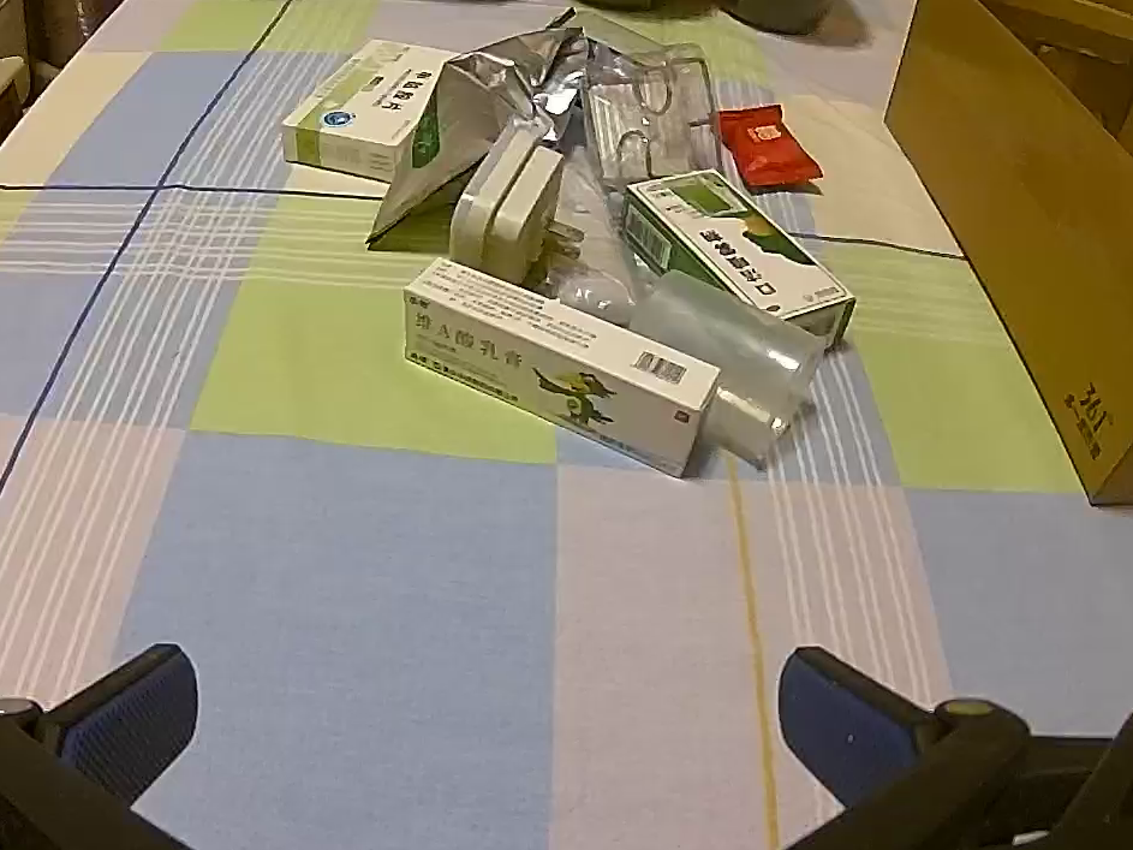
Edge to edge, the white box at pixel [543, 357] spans 1.7 in.
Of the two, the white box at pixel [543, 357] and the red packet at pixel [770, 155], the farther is the red packet.
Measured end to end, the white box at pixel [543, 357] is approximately 4.9 in.
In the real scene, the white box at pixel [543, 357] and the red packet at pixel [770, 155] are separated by 9.3 in, point to point.
